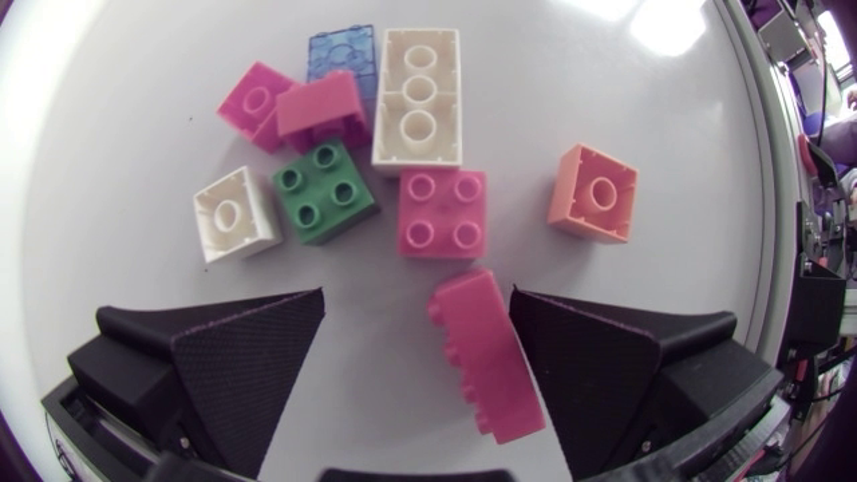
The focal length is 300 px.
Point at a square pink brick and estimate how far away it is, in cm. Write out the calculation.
Location: (442, 212)
Opposite edges: (441, 169), (441, 259)
Span in pixels = 259 - 169 = 90 px
Physical span ≈ 3.1 cm
Distance from the camera = focal length * physical span / span in pixels = 300 * 3.1 / 90 = 10.3 cm
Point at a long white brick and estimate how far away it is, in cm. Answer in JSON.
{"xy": [417, 99], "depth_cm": 11.4}
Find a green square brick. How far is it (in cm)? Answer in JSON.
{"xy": [323, 192], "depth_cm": 10.9}
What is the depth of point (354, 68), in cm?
11.6
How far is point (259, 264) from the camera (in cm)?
12.6
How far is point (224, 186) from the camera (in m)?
0.109
